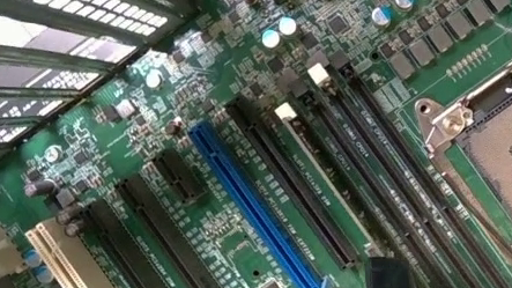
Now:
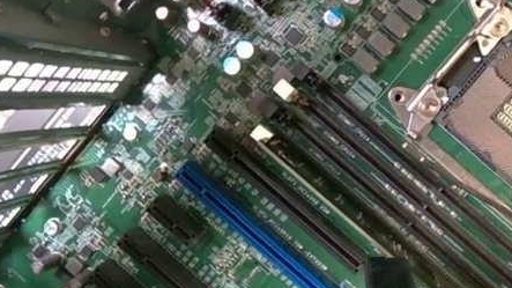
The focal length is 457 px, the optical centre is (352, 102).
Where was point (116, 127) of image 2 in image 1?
[140, 71]
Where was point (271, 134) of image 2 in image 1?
[294, 114]
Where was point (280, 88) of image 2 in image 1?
[314, 72]
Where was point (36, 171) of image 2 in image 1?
[50, 95]
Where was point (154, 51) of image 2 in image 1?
[194, 6]
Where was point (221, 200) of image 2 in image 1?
[228, 167]
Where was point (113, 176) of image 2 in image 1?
[126, 118]
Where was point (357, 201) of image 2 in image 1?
[360, 200]
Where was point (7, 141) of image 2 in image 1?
[39, 59]
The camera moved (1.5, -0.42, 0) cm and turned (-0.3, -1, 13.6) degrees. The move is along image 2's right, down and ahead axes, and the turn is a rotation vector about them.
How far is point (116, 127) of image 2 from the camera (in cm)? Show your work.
Match in image 1: (140, 71)
Lens distortion: small
With the camera's turn undone = (140, 71) rotated by (0.3, 1, -13.6) degrees = (148, 118)
Disparity in x = 148 - 116 = 32 px
Pixels from centre = 148 - 352 = -204 px
Depth = (focal length * move right - pixels from centre * move ahead) / disparity = (457 * 1.5 - (-204) * 0) / 32 = (685.5 - 0) / 32 = 685.5 / 32 = 21.4 cm
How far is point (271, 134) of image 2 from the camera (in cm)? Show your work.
Match in image 1: (294, 114)
Lens distortion: small
With the camera's turn undone = (294, 114) rotated by (0.3, 1, -13.6) degrees = (306, 124)
Disparity in x = 306 - 271 = 35 px
Pixels from centre = 306 - 352 = -46 px
Depth = (focal length * move right - pixels from centre * move ahead) / disparity = (457 * 1.5 - (-46) * 0) / 35 = (685.5 - 0) / 35 = 685.5 / 35 = 19.6 cm
